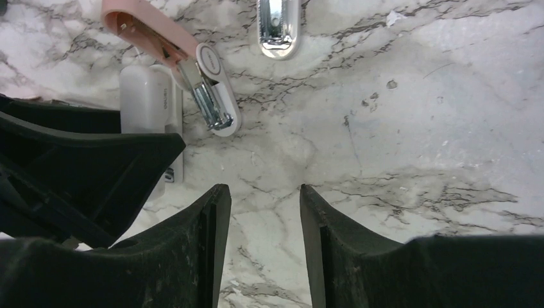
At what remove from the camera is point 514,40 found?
144 mm

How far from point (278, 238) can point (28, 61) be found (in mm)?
301

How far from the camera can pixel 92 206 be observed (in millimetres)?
150

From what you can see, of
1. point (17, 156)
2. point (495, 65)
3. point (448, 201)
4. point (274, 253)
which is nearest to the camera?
point (17, 156)

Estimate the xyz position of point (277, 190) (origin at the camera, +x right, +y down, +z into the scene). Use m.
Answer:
(0.003, 0.028, 0.222)

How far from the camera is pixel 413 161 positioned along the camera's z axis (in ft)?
0.588

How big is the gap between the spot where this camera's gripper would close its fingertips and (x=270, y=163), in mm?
68

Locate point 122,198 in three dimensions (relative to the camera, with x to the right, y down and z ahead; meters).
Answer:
(-0.092, 0.026, 0.168)

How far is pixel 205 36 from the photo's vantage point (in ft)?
0.664

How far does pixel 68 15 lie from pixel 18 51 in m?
0.085

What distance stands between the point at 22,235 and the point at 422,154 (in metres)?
0.228

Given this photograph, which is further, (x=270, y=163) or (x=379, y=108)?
(x=270, y=163)

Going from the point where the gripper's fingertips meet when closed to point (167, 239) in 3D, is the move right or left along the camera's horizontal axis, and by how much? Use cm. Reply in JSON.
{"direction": "left", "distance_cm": 2.4}

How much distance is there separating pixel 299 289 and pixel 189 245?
193mm

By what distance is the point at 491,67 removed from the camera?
0.493 feet

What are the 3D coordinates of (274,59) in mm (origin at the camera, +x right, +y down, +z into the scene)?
(1, -65, 189)

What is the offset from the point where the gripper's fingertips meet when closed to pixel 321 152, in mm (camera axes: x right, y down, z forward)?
(40, -21, 50)

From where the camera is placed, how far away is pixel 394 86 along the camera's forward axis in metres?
0.170

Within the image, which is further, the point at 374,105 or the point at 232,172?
the point at 232,172

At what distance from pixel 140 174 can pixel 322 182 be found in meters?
0.124

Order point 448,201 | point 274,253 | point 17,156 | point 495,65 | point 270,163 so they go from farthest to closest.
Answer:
point 274,253
point 270,163
point 448,201
point 495,65
point 17,156

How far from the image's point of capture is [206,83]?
0.194 meters

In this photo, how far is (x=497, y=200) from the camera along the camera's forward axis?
0.169 metres

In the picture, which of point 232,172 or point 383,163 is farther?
point 232,172

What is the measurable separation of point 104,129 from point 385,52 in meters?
0.211

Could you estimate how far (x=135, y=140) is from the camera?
0.166 meters

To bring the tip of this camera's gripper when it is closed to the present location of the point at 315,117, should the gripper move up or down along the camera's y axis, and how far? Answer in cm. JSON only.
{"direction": "up", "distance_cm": 4.5}
